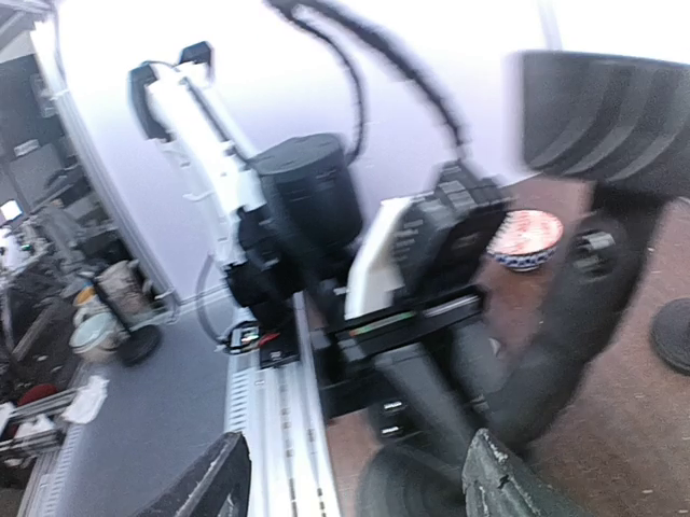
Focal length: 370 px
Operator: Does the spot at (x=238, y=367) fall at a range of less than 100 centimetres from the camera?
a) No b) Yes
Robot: b)
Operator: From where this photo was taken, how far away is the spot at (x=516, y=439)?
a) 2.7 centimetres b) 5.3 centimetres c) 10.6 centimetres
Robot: c)
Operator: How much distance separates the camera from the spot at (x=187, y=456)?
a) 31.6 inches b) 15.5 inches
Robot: b)
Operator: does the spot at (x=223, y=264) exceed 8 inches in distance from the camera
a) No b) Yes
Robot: b)
